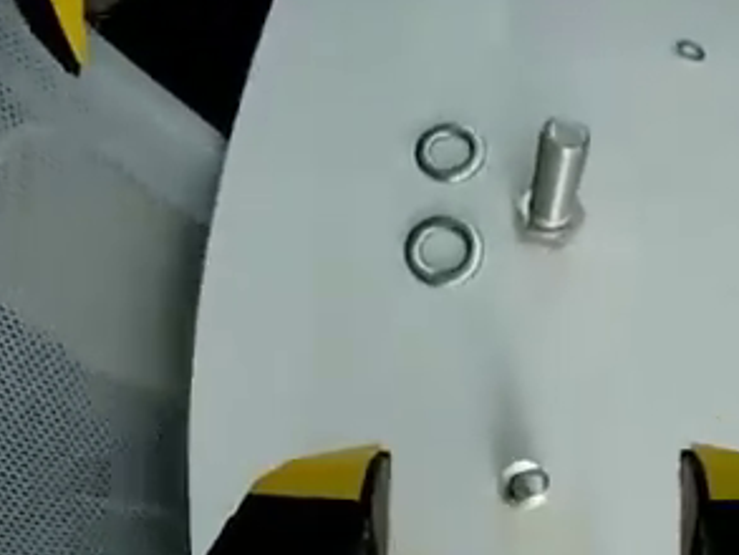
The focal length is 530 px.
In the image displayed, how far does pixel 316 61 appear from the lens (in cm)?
31.7

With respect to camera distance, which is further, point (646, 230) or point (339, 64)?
point (339, 64)

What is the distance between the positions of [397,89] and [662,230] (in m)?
0.17

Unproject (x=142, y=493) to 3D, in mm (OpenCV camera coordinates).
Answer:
(-125, 113, 249)

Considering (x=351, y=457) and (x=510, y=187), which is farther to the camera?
(x=510, y=187)

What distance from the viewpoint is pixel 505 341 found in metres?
0.23

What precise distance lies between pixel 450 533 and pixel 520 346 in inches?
3.41

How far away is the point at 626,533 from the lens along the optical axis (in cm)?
18.4

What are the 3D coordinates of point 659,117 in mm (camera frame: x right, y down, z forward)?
(158, -88, 254)

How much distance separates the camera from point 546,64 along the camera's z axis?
0.928 ft

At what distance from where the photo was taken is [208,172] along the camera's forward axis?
0.31 meters

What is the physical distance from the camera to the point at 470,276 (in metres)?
0.24

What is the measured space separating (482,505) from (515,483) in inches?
0.65

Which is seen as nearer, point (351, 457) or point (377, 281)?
point (351, 457)

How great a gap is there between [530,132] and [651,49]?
10.8cm

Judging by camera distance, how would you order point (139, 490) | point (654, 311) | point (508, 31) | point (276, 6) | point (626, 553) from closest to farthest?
point (626, 553), point (654, 311), point (139, 490), point (508, 31), point (276, 6)

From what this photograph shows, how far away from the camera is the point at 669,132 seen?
0.25m

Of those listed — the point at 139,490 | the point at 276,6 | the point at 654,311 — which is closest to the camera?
the point at 654,311

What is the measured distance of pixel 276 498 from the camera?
0.10 m

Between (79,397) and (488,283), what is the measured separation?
21.4cm

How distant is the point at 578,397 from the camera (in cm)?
21.0

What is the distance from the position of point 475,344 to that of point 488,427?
0.04 meters

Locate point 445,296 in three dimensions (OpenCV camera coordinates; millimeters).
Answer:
(34, 9, 240)
